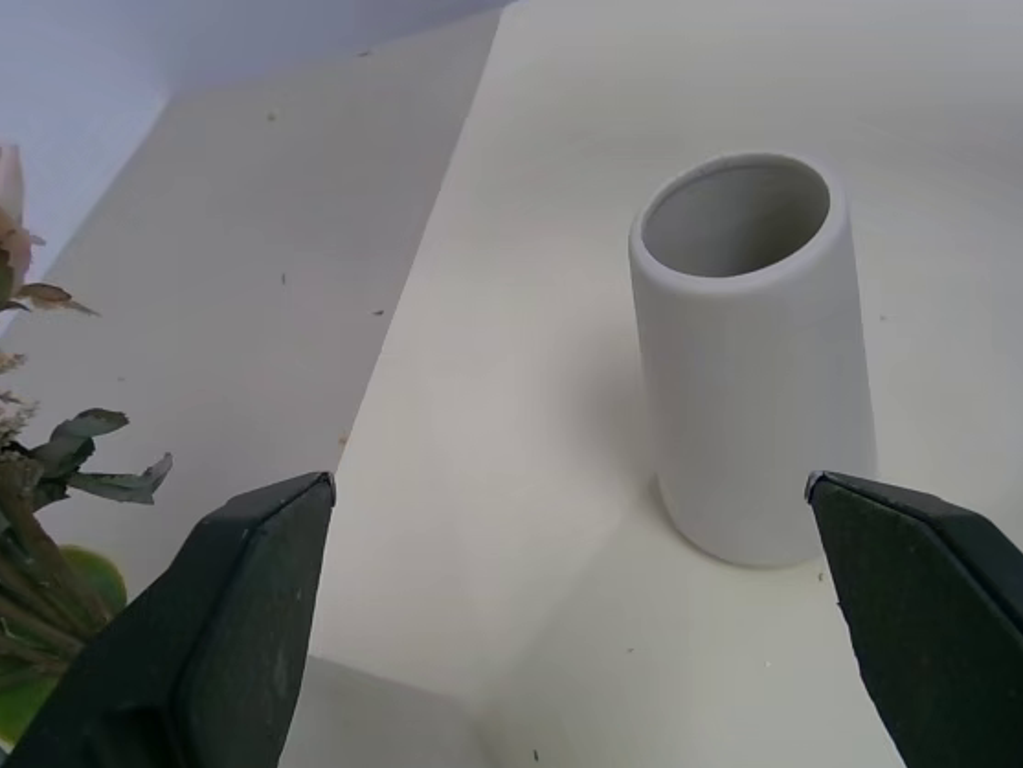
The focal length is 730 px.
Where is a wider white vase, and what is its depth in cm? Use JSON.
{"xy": [753, 350], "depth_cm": 19.0}
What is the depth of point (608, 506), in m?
0.32
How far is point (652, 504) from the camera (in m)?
0.31
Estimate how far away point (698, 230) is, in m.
0.21
